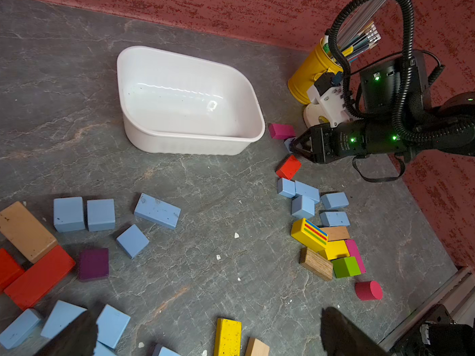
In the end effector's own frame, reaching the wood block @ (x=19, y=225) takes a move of 7.9 inches to the left, 2.0 inches down and 5.4 inches forward.
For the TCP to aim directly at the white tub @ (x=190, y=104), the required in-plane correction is 1.4 inches to the left and 1.1 inches up.
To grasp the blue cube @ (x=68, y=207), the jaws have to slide left.
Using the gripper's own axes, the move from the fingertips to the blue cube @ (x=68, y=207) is 6.5 inches to the left, 1.9 inches down and 6.6 inches forward.
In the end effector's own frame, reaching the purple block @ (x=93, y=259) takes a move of 5.1 inches to the left, 3.6 inches down and 5.2 inches forward.
